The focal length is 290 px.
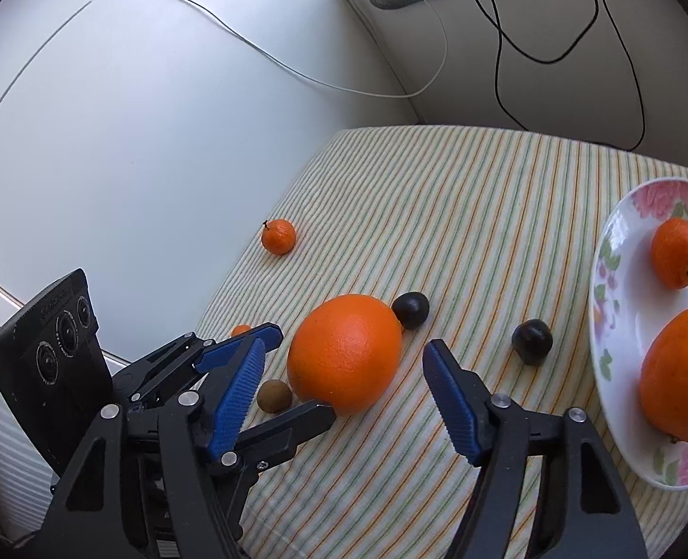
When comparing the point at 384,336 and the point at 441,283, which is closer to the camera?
the point at 384,336

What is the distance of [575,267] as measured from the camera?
0.135 metres

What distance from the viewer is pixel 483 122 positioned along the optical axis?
0.399 meters

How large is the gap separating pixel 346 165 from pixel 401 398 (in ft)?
0.848

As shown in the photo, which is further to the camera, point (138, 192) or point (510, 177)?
point (138, 192)

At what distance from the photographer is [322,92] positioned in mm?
347

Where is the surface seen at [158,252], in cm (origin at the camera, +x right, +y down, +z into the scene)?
(-20.9, -2.9, 27.5)

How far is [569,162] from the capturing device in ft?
0.531

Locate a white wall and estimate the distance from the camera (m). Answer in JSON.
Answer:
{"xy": [128, 137], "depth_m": 0.209}

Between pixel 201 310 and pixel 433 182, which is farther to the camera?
pixel 201 310

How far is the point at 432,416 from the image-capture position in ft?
0.482

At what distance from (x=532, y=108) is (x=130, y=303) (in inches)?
23.89

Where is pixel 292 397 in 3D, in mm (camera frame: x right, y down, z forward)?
(-39, 89, 203)

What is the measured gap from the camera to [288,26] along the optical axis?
0.892 ft

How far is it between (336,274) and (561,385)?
189 millimetres

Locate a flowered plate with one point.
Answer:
[600,300]

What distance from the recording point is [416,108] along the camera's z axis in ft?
1.543

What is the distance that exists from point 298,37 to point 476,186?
1.046 ft

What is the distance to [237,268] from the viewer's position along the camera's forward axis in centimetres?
33.7
